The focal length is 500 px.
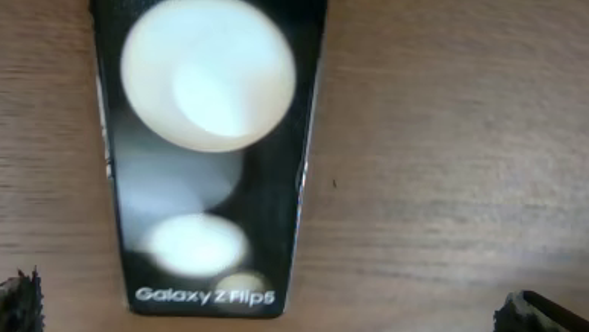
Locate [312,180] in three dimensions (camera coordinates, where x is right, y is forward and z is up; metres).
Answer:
(0.007, 0.194, -0.005)

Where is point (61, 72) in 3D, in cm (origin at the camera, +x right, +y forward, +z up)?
(-7.9, 16.3, 3.2)

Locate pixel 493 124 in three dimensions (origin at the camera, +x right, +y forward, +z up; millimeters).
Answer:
(74, 184, 16)

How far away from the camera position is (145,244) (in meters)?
0.199

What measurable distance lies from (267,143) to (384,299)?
0.341 ft

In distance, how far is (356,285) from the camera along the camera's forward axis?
0.746 ft

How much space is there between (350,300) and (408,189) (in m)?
0.066

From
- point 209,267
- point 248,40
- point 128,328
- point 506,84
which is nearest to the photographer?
point 248,40

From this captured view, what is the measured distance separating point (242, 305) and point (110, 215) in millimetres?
70

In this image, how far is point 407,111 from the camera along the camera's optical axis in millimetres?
180

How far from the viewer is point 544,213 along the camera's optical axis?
0.689ft

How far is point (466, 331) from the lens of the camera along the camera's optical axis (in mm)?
249

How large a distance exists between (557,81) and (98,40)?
0.157 meters

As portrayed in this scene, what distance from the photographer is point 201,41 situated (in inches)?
5.95

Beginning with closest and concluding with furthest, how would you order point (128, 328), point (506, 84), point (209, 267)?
point (506, 84) → point (209, 267) → point (128, 328)

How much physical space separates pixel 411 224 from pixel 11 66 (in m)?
0.162

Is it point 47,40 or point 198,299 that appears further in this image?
point 198,299

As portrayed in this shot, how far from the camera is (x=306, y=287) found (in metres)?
0.226

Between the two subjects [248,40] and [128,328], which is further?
[128,328]

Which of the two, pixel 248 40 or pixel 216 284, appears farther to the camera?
pixel 216 284

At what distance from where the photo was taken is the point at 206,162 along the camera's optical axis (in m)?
0.179

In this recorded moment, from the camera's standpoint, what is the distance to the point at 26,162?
18.2 centimetres

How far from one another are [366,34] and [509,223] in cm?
10.7
